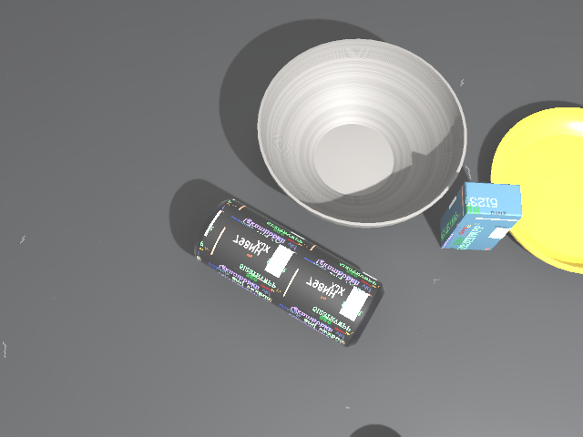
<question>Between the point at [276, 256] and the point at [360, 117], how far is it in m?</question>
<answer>0.159</answer>
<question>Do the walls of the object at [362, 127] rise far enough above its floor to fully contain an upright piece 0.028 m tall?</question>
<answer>yes</answer>
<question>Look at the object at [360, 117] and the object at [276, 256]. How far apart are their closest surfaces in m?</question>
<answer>0.018</answer>
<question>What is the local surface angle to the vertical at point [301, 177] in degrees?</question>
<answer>49</answer>
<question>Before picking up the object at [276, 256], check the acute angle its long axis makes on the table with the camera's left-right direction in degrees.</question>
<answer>30</answer>
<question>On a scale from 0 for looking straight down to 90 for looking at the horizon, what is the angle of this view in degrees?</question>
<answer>21</answer>
